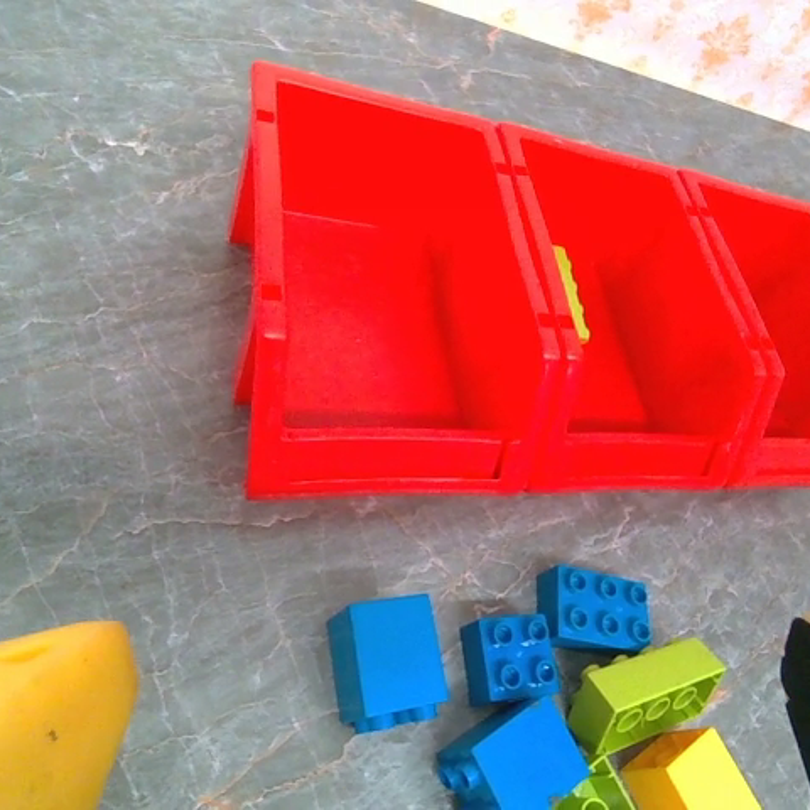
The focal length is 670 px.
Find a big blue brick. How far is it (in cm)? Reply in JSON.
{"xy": [383, 640], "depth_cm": 23.8}
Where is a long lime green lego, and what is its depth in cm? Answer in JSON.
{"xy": [631, 699], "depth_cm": 26.0}
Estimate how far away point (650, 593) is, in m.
0.33
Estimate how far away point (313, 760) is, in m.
0.24
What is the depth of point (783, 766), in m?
0.31
